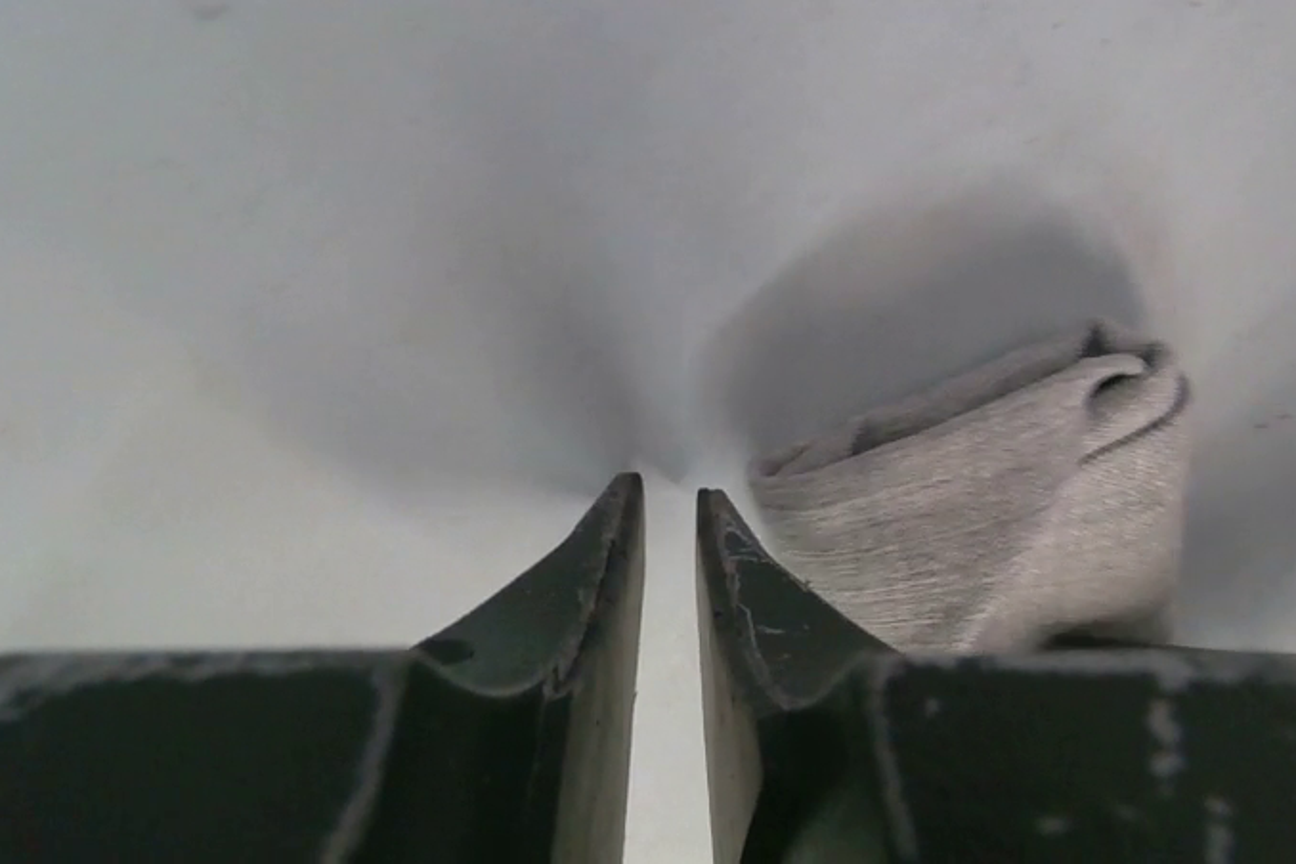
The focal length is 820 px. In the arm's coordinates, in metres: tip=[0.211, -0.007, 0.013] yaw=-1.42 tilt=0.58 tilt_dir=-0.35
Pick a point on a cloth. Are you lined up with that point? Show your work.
Cloth: at (975, 515)
Where the gripper would land: (654, 489)
Offset right in the image ~ 0.057 m
Offset up in the image ~ -0.004 m
Image right, in the arm's axes = (cos(yaw), sin(yaw)) = (cos(-1.42), sin(-1.42)) = (0.150, -0.989)
Image up, in the arm's axes = (-sin(yaw), cos(yaw)) = (0.989, 0.150)
Move = offset right * image right + offset up * image up = 0.057 * (0.150, -0.989) + (-0.004) * (0.989, 0.150) = (0.005, -0.057) m
Goal = tip + move = (0.211, -0.007) + (0.005, -0.057) = (0.216, -0.064) m
Distance to move = sqrt(0.005**2 + (-0.057)**2) = 0.057 m
Lined up (within 0.02 m)? 0.057 >= 0.02, so no
